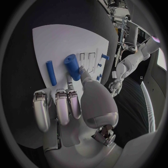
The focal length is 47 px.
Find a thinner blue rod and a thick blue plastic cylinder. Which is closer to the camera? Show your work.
Thinner blue rod: at (51, 73), depth: about 9.4 cm
Thick blue plastic cylinder: at (72, 67), depth: about 11.5 cm
Comparison: 9.4 < 11.5
Closer: thinner blue rod
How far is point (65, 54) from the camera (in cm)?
11.0
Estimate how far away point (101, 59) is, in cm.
25.6
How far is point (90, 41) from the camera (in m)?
0.149
